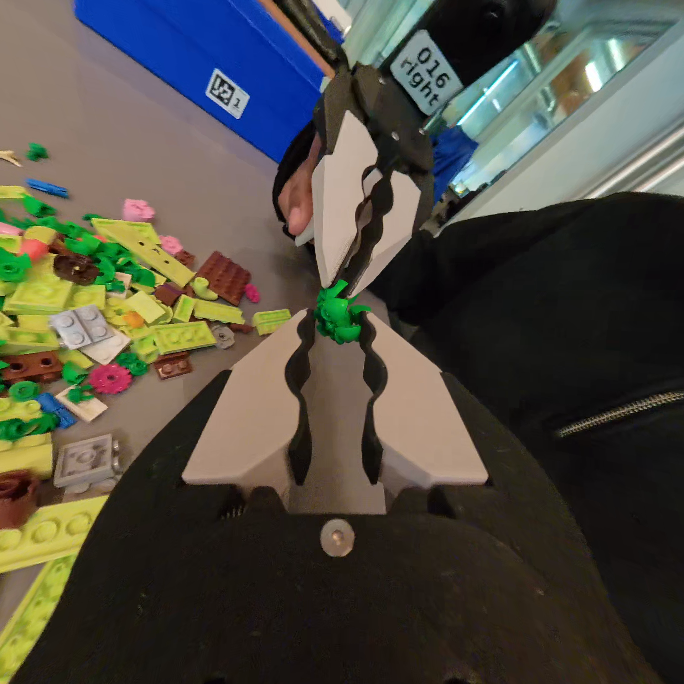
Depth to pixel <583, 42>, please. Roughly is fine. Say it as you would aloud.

Two hundred seventy-four centimetres.

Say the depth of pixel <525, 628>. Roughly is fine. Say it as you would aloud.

Four centimetres.

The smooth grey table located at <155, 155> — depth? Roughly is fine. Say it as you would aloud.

Twenty-four centimetres.

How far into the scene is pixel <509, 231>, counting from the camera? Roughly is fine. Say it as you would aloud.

Thirty-three centimetres.

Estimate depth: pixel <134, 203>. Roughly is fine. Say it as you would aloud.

Nineteen centimetres.

